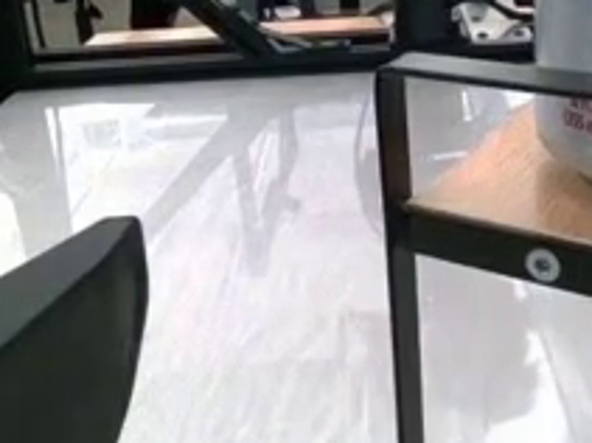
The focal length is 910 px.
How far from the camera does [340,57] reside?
0.81m

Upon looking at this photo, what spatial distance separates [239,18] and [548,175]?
64.3 centimetres

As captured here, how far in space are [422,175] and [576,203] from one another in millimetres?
49

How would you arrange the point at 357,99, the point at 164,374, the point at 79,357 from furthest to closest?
the point at 357,99 > the point at 164,374 > the point at 79,357

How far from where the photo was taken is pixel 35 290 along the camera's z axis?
0.285 feet

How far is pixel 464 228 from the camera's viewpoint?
19.7 cm

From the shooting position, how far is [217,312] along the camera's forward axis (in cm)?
47.3

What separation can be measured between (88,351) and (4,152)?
65.3 centimetres

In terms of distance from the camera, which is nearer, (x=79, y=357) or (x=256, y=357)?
(x=79, y=357)

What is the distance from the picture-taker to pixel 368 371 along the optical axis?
1.356 ft

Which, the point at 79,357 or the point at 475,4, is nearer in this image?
the point at 79,357

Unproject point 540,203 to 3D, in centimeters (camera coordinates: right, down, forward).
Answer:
(5.4, -0.4, 19.6)

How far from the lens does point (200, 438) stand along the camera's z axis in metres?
0.39

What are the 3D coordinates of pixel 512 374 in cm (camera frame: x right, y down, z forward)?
(9.4, 6.5, 39.6)

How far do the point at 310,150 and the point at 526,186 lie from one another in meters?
0.45

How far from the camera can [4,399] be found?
0.08 meters

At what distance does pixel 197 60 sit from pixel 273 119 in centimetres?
15.1

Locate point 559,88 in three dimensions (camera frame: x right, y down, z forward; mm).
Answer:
(50, -25, 166)

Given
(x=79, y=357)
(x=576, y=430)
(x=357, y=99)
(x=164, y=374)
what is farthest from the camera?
(x=357, y=99)

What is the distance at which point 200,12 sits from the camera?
0.81 m

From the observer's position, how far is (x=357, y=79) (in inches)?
30.70
